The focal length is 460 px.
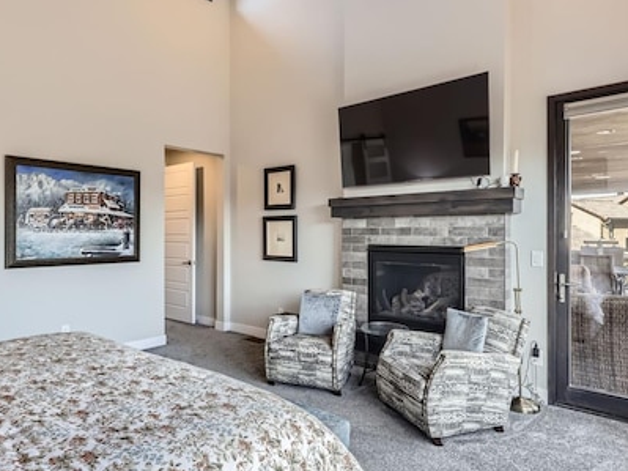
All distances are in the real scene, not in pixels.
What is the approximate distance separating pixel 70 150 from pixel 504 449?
175 inches

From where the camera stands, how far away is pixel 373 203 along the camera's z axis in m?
4.52

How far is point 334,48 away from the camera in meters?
5.15

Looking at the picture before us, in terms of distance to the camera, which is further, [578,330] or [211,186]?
[211,186]

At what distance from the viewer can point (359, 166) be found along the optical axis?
4.66m

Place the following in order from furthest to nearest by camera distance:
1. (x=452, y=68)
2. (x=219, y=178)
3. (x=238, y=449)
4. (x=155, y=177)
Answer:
(x=219, y=178) > (x=155, y=177) > (x=452, y=68) > (x=238, y=449)

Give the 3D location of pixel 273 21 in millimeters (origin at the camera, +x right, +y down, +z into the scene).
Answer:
(-521, -2634, 5639)

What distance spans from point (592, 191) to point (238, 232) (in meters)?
3.91

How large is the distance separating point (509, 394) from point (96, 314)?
3.86 meters

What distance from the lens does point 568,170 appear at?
380 cm

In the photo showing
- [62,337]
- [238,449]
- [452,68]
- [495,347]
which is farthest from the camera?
[452,68]

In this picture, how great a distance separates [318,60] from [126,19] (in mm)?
2150

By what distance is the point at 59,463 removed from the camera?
111cm

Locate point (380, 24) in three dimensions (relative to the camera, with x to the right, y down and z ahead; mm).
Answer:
(626, -2053, 4535)

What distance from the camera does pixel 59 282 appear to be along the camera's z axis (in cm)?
435

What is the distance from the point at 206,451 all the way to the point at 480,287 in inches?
128

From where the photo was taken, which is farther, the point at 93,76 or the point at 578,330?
the point at 93,76

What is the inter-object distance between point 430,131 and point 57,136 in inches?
138

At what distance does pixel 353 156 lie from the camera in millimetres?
4696

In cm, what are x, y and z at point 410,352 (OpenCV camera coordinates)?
(74, 91, 369)

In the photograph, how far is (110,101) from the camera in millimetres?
4745

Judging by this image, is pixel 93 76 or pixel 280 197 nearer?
pixel 93 76

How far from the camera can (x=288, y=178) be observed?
5.48 m
